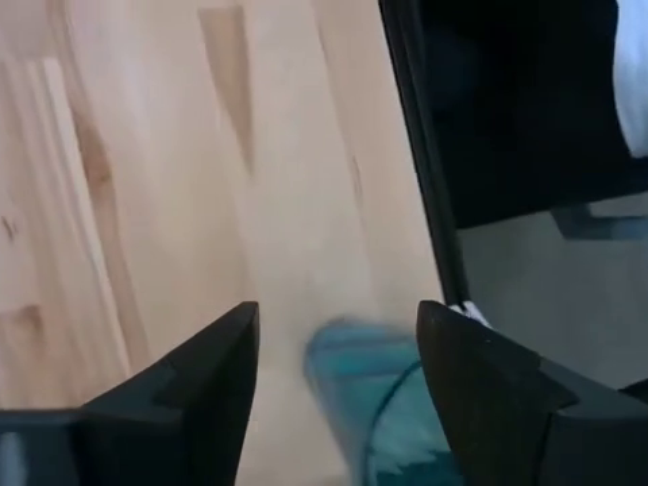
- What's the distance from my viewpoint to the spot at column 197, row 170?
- 309 millimetres from the camera.
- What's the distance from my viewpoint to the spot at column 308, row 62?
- 336 millimetres from the camera.
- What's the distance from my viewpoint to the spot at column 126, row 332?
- 290 millimetres from the camera.
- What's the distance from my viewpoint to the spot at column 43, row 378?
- 273 millimetres from the camera.
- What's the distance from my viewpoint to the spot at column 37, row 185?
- 278 millimetres from the camera.
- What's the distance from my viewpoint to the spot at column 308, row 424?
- 322 millimetres from the camera.
